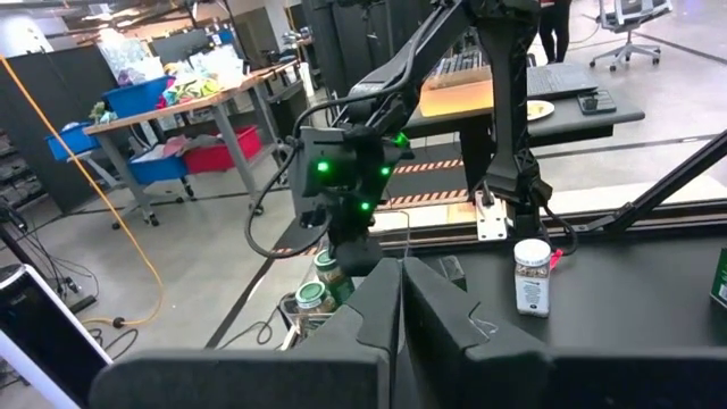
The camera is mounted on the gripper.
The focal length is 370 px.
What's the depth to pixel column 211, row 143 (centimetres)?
The camera is 297.4 cm from pixel column 211, row 143.

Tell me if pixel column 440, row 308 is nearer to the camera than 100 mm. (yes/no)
yes

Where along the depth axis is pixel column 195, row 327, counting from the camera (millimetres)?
Its depth is about 2021 mm.

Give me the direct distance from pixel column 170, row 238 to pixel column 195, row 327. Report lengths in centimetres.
I get 137.7 cm.

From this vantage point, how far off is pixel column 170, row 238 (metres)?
It's 3.119 m away.

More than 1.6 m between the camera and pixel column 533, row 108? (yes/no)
no

